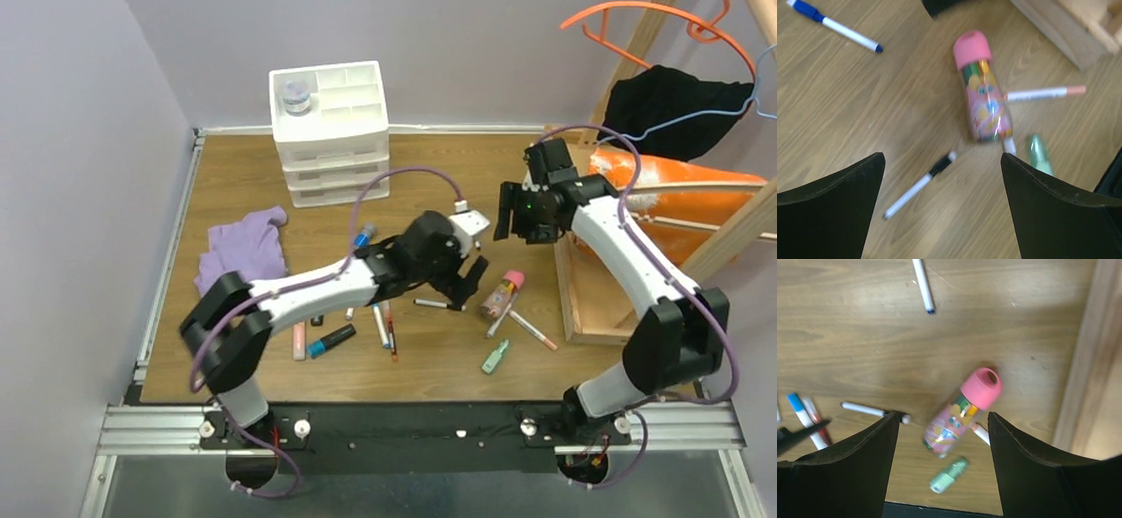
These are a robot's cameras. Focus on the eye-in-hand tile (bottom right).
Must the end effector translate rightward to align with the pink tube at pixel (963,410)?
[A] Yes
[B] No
A
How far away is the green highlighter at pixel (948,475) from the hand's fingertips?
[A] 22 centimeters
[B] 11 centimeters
A
